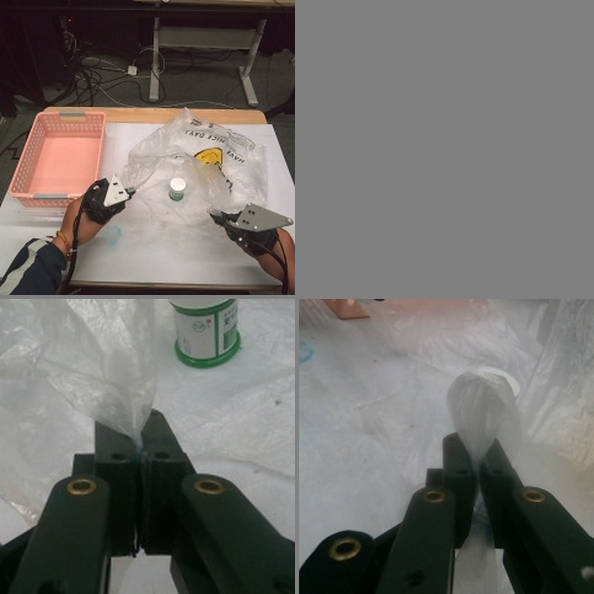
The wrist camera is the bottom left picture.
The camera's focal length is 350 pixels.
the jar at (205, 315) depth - 18 centimeters
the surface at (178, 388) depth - 21 centimeters
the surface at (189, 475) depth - 9 centimeters
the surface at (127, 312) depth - 11 centimeters
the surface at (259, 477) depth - 17 centimeters
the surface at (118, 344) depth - 11 centimeters
